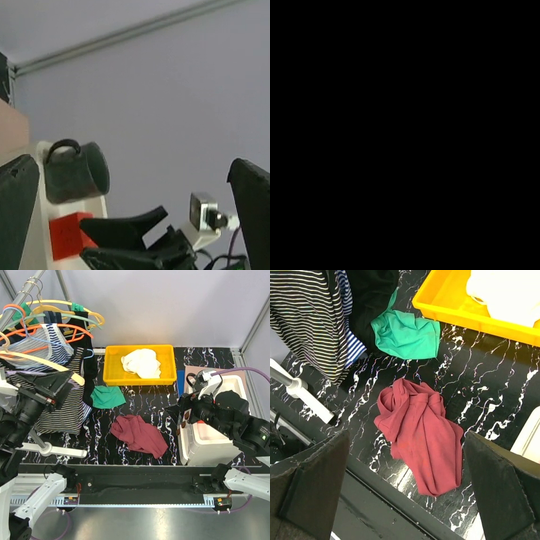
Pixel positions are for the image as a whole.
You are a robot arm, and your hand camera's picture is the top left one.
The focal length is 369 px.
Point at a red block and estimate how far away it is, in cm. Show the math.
Location: (69, 236)
Opposite edges: (69, 214), (76, 257)
Apparent size = sqrt((76 - 69)**2 + (257 - 214)**2) = 44 px
Real size ~ 6.2 cm
Depth = focal length * real size / apparent size = 369 * 6.2 / 44 = 52.0 cm
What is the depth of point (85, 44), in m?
1.136
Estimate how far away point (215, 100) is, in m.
0.997
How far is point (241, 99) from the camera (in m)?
0.979
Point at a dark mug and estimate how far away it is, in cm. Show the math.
Location: (74, 172)
Opposite edges: (71, 140), (80, 200)
Apparent size = sqrt((80 - 71)**2 + (200 - 140)**2) = 61 px
Real size ~ 9.7 cm
Depth = focal length * real size / apparent size = 369 * 9.7 / 61 = 58.7 cm
